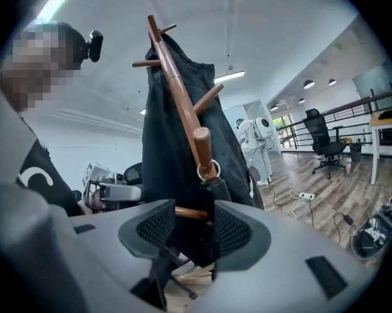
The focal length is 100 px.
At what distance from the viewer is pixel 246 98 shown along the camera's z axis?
3.274 m

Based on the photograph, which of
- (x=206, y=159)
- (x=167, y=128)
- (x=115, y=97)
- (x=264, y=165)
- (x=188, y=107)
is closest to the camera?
(x=206, y=159)

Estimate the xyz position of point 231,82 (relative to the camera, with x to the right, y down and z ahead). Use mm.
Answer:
(1359, -2800, 2940)

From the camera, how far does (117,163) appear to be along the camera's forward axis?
8.486 ft

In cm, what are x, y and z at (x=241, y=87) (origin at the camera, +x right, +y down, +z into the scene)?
(181.9, -276.2, 311.3)

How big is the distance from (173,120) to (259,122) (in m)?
1.924

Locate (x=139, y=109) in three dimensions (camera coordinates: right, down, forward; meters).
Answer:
(-2.293, -1.908, 3.298)

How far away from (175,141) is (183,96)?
9.7 cm

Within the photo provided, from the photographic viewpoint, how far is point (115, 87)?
1.928m

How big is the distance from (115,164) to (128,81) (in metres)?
2.587

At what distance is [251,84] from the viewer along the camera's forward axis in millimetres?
2979

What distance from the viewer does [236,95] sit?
10.932 feet

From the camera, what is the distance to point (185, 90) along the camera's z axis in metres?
0.169

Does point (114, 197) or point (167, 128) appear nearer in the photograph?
point (114, 197)

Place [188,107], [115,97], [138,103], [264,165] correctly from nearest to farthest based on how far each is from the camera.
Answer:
[188,107] < [264,165] < [115,97] < [138,103]

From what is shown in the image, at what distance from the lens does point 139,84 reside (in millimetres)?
2284

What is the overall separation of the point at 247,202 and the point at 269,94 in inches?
172.45

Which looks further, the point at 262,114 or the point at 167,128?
the point at 262,114

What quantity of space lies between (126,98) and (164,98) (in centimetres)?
382.2

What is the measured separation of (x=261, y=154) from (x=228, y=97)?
2.854 meters

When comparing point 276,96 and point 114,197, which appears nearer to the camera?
point 114,197

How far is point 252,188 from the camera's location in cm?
19.3

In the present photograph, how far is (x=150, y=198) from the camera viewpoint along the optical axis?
0.730 ft
